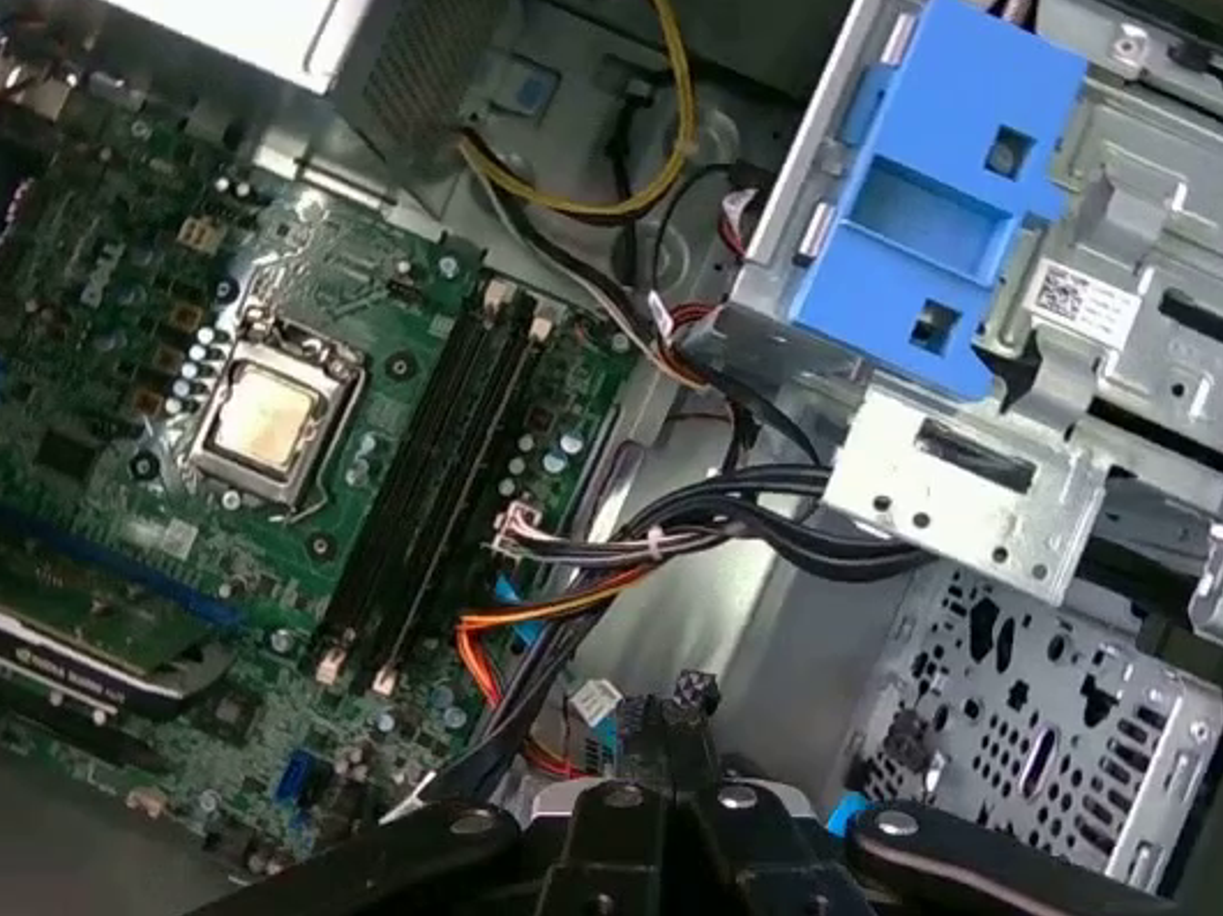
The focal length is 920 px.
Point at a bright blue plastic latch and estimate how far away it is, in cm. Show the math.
Position in the image: (954, 125)
Edges: (875, 358), (1010, 27)
Span in pixels = √((1010 − 875)² + (358 − 27)²) = 357 px
Physical span ≈ 8.0 cm
Distance = focal length × physical span ÷ span in pixels = 920 × 8.0 ÷ 357 = 20.6 cm
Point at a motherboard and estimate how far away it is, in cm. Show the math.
Position in the image: (194, 483)
Edges: (83, 780), (339, 199)
Span in pixels = √((339 − 83)² + (780 − 199)²) = 635 px
Physical span ≈ 24.3 cm
Distance = focal length × physical span ÷ span in pixels = 920 × 24.3 ÷ 635 = 35.2 cm
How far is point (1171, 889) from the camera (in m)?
0.198
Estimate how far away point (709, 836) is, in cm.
10.7
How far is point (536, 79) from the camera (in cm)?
36.6
